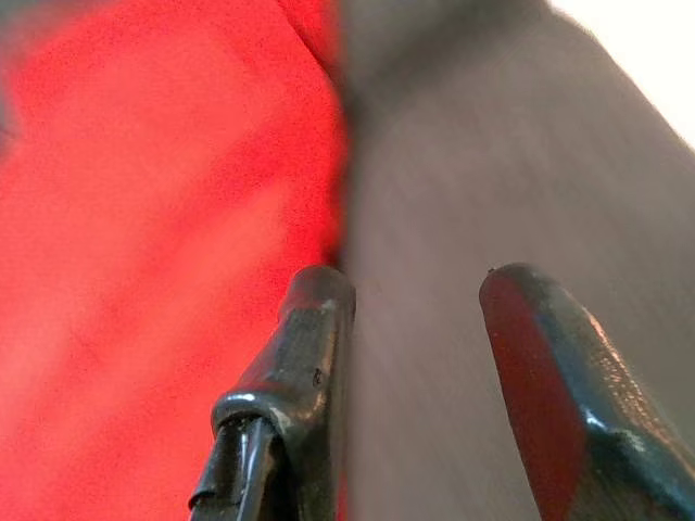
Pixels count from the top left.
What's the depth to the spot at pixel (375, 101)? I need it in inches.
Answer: Around 16.1in
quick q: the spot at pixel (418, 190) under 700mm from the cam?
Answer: Yes
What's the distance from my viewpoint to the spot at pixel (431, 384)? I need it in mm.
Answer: Around 206mm
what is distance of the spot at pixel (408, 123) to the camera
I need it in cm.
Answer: Around 37.3cm
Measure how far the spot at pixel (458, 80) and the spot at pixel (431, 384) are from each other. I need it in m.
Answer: Around 0.289m
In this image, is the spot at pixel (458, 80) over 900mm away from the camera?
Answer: No
